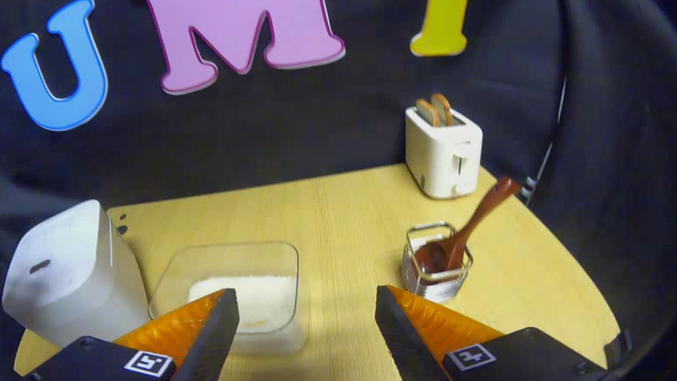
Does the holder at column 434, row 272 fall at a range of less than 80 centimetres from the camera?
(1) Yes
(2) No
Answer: (1) Yes
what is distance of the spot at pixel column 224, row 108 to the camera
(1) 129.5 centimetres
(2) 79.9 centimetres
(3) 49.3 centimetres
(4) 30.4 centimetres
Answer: (3) 49.3 centimetres
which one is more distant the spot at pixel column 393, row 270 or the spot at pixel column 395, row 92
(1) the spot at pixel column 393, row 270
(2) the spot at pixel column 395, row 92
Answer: (2) the spot at pixel column 395, row 92
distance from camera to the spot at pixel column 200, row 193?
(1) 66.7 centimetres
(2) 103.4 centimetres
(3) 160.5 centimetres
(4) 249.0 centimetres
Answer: (1) 66.7 centimetres
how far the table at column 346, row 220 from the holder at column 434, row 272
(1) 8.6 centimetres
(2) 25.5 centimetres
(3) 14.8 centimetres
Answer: (2) 25.5 centimetres
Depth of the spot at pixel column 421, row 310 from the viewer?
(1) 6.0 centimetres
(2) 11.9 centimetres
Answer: (2) 11.9 centimetres
